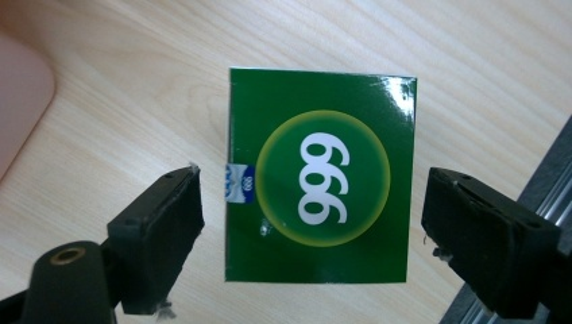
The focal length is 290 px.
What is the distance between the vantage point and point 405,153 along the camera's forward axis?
4.66 inches

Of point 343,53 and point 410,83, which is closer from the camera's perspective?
point 410,83

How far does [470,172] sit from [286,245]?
152mm

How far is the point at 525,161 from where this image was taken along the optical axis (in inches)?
7.88

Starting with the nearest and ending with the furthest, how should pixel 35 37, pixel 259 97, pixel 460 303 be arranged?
1. pixel 259 97
2. pixel 35 37
3. pixel 460 303

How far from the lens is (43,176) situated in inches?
7.31

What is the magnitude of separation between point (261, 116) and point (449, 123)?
146 millimetres

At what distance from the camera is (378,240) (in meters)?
0.12

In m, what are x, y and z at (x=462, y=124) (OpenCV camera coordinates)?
(0.119, -0.025, 0.197)

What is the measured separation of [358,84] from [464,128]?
12.3cm

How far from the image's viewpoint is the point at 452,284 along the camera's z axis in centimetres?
20.2

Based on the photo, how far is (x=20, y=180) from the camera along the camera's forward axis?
0.607ft

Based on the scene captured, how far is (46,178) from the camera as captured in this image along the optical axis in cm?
18.6

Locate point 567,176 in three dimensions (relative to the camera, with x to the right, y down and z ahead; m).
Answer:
(0.210, 0.011, 0.217)

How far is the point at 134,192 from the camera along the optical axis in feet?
0.62

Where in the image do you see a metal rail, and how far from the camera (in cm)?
[540, 188], 21.6 cm

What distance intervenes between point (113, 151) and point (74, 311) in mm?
161
